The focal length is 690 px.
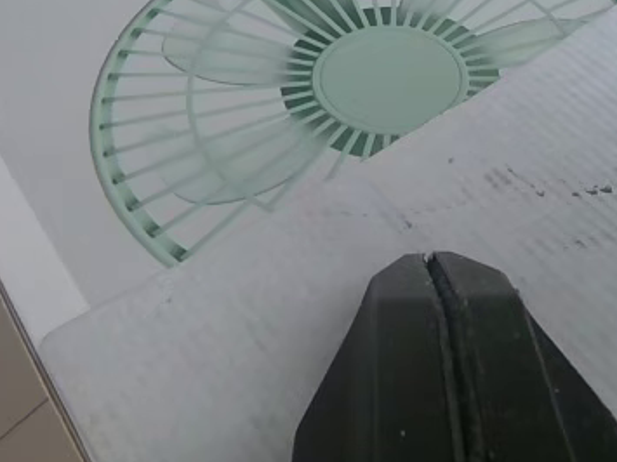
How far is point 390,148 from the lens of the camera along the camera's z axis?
0.390 feet

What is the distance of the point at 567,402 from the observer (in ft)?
0.22

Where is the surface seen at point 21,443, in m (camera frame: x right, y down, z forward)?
(-0.072, 0.054, 0.185)

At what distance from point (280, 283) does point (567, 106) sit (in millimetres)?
62

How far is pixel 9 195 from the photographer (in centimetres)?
11.9

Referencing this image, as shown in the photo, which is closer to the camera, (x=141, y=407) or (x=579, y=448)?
(x=579, y=448)

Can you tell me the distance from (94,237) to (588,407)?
0.256 ft

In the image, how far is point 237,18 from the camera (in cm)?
14.2

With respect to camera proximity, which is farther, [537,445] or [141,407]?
[141,407]

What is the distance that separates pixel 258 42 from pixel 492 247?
0.06 meters

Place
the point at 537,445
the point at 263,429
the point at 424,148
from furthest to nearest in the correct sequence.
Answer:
the point at 424,148, the point at 263,429, the point at 537,445

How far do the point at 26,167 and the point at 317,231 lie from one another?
0.05 metres

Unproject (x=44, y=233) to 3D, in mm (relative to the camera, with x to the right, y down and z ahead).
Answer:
(-41, 0, 113)

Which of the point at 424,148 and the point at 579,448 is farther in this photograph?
the point at 424,148

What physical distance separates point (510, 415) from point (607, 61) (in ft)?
0.29

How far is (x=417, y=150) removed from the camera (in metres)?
0.12

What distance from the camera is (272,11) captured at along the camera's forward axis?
0.465 feet

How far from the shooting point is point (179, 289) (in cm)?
10.7

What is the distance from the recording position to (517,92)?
124 mm

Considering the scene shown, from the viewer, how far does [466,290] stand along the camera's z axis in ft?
0.28

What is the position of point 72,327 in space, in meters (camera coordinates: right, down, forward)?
(-0.034, 0.014, 0.104)

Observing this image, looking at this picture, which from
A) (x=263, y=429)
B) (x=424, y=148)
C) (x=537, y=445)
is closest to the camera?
(x=537, y=445)

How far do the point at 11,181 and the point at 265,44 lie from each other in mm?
52
